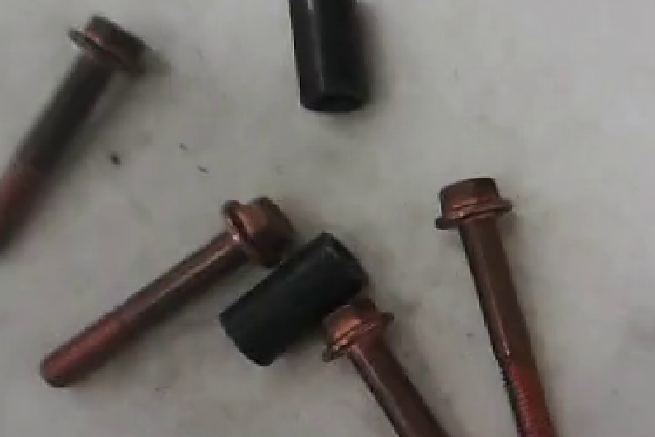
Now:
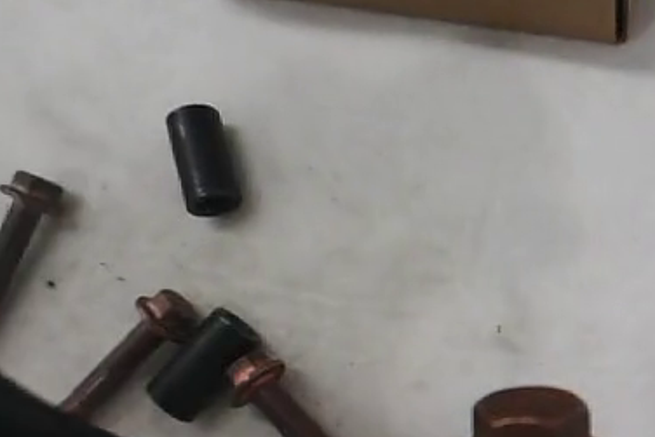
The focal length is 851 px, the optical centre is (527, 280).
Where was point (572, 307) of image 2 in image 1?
out of view
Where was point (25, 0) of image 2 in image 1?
out of view
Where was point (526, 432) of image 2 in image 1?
moved
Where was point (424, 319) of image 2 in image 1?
[574, 290]
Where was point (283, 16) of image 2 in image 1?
out of view
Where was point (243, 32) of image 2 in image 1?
out of view
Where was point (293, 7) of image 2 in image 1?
out of view
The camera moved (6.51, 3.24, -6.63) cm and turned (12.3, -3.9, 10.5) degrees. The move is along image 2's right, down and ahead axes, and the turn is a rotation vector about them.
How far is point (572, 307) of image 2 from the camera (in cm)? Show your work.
Same point in image 1: out of view, so can't triangulate
Depth ≈ 27.1 cm
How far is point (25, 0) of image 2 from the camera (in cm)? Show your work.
Same point in image 1: out of view, so can't triangulate
Depth ≈ 32.4 cm
